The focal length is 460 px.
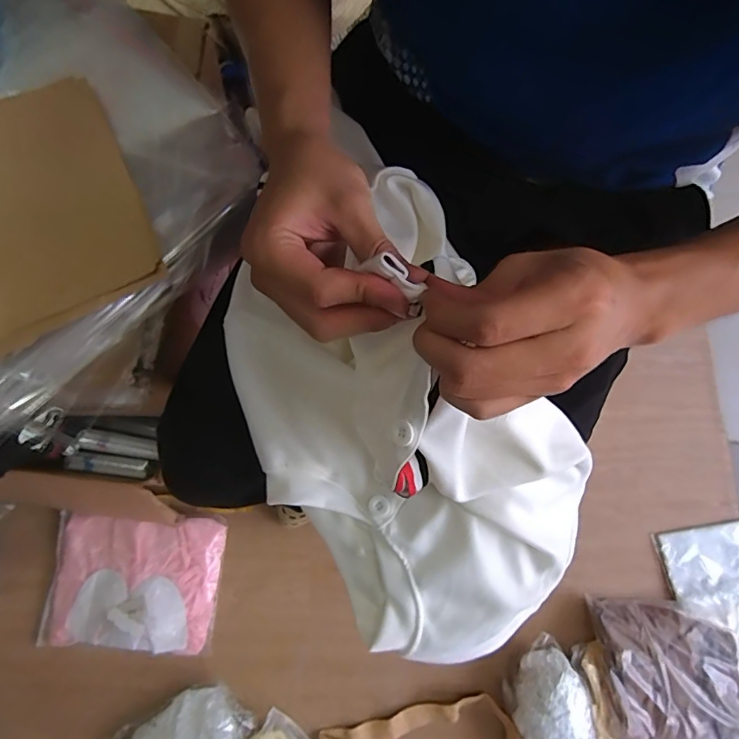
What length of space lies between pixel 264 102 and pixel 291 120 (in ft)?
0.107

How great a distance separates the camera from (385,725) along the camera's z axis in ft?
2.733

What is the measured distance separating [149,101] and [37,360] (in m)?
0.277

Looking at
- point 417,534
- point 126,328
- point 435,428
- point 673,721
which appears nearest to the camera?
point 435,428

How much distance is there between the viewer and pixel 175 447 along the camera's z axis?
0.440m

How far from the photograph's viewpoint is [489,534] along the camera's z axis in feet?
1.221

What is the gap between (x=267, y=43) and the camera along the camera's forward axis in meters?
0.291

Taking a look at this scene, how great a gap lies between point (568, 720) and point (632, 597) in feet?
0.817

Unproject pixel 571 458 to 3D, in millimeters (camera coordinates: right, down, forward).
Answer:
(148, 66, 340)

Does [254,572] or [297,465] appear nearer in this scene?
[297,465]

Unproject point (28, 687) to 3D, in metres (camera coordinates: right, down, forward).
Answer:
(-0.632, 0.588, 0.858)

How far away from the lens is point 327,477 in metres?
0.391

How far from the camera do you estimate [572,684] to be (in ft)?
2.588

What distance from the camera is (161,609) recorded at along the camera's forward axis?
849mm

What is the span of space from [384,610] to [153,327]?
1.043ft

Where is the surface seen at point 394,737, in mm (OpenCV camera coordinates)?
(44, 655, 824)

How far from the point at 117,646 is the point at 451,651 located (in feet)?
2.498

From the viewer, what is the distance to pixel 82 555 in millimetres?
872

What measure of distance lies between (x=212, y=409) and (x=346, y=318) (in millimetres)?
257

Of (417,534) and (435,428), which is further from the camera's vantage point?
(417,534)

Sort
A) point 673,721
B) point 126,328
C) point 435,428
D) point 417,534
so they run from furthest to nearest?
point 673,721, point 126,328, point 417,534, point 435,428

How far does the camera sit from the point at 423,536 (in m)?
0.371
